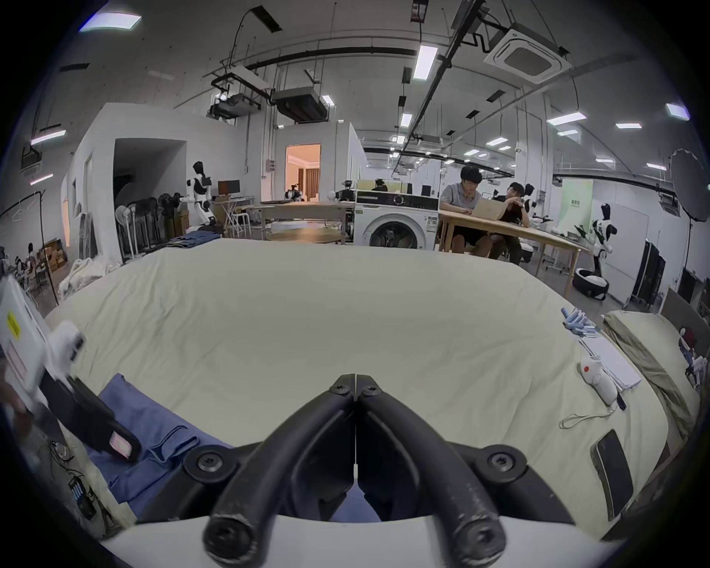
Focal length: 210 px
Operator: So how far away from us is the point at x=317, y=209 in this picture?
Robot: 153.2 cm
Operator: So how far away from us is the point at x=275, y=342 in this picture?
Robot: 33.4 cm
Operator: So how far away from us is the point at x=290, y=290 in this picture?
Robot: 51.8 cm
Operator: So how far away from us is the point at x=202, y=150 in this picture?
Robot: 350.7 cm
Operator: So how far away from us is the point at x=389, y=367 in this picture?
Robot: 30.1 cm
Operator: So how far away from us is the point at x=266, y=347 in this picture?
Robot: 32.0 cm
